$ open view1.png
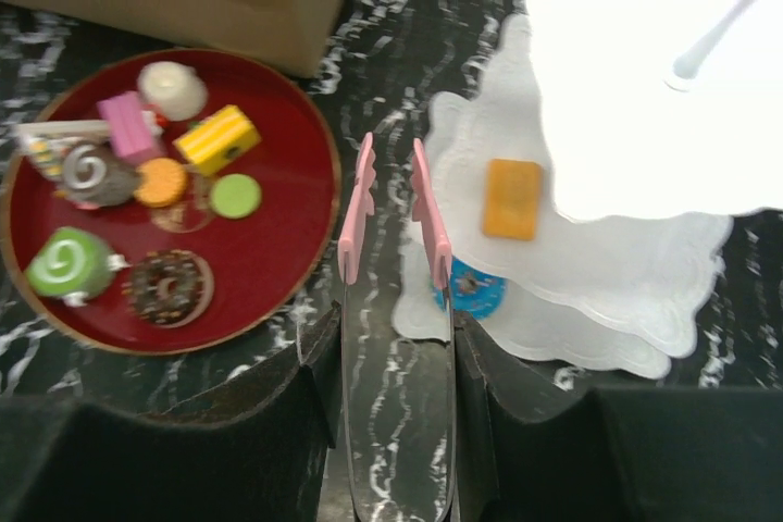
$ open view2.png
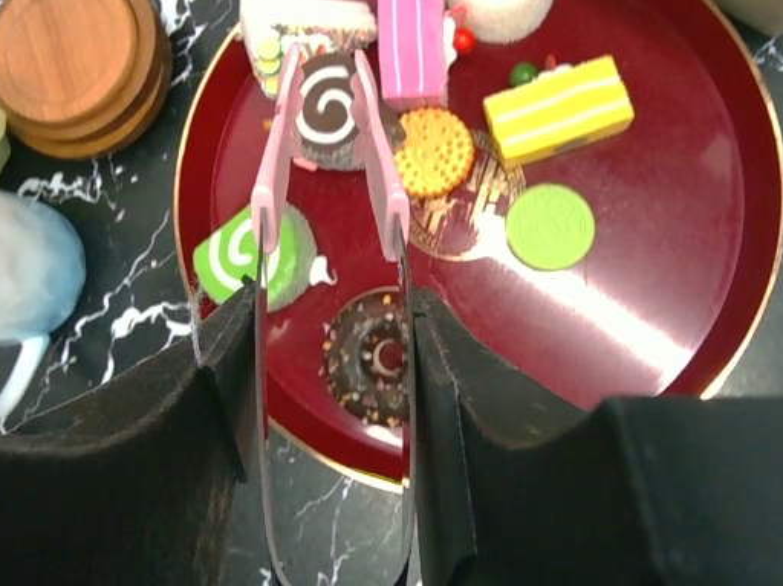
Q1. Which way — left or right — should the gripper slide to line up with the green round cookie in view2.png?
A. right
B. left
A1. A

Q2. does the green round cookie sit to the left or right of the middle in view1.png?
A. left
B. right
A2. A

